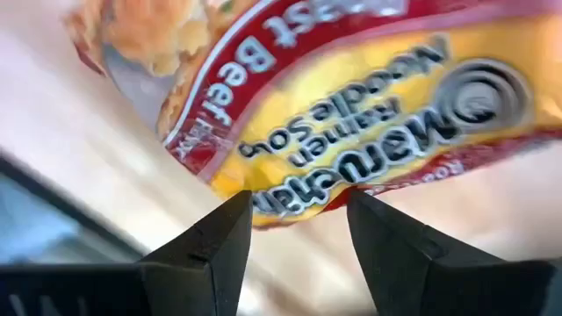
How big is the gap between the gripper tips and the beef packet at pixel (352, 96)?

The gap is 0.047 m.

